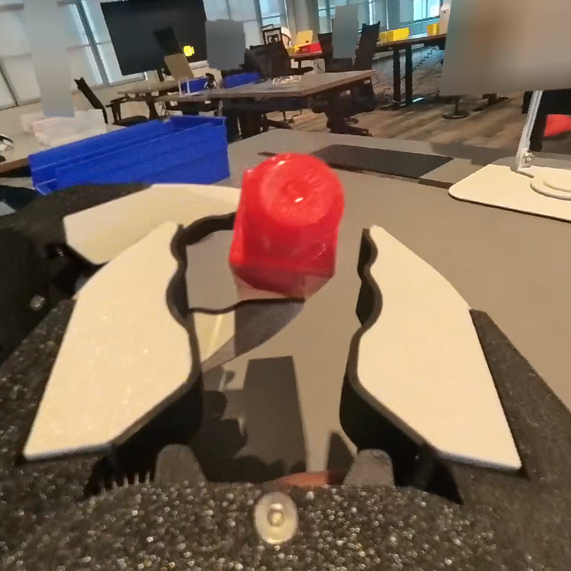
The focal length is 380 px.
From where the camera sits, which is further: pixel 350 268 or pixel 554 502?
pixel 350 268

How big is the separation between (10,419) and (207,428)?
0.192m

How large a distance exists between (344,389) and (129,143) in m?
0.782

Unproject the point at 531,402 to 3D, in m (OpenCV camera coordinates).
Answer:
(0.043, 0.020, 0.071)

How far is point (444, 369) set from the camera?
7.6 centimetres

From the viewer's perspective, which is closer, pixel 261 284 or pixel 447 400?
pixel 447 400

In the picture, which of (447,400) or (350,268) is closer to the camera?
(447,400)

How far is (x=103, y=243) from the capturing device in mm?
158

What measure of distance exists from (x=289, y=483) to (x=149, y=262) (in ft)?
0.517

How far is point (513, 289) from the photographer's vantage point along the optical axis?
309 mm

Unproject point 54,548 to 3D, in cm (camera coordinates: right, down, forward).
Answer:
(-2.8, 3.1, 4.8)

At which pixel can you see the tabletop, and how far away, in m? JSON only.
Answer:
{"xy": [556, 312], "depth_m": 0.282}

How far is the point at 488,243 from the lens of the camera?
36.9 centimetres

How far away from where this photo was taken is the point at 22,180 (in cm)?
158.3

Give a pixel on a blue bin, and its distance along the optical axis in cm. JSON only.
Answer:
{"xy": [134, 154], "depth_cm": 53.5}

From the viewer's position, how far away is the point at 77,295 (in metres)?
0.089

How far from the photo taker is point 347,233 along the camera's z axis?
42.9 centimetres

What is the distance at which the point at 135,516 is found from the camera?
0.167 feet
